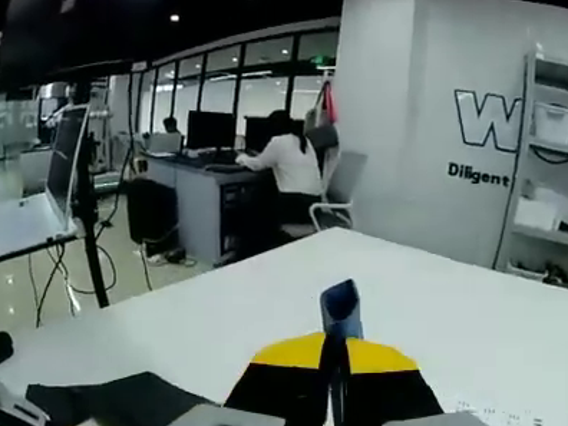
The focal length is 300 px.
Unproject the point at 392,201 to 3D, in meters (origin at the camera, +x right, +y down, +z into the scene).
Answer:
(0.920, -0.094, 2.473)

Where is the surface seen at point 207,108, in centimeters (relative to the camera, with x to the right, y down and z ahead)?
(-132.7, -172.4, 477.6)

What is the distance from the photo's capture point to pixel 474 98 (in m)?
2.015

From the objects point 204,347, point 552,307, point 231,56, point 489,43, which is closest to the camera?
point 204,347

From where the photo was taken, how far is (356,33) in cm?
234.9

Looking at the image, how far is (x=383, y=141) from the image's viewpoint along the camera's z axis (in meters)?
2.363

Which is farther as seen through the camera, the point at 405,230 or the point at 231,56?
the point at 231,56

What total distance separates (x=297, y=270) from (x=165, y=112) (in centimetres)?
558.6

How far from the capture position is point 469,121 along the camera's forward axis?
81.71 inches

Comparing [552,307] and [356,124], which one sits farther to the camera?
[356,124]

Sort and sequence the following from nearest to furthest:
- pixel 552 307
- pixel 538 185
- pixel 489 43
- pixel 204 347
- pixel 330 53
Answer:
pixel 204 347 → pixel 552 307 → pixel 538 185 → pixel 489 43 → pixel 330 53

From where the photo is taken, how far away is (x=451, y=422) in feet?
0.157

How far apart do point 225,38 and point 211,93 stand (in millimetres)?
965

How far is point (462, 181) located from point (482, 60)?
42.42 inches

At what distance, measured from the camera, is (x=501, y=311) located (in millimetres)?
537

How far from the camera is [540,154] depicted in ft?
5.624

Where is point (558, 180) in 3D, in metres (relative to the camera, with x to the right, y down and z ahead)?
(2.118, -0.233, 1.635)

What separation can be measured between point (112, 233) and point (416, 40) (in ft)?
11.097

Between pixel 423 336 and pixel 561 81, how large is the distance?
2.295m

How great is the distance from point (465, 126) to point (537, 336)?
7.133 ft

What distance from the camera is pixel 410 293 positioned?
64.3cm

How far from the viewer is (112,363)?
36.6 cm
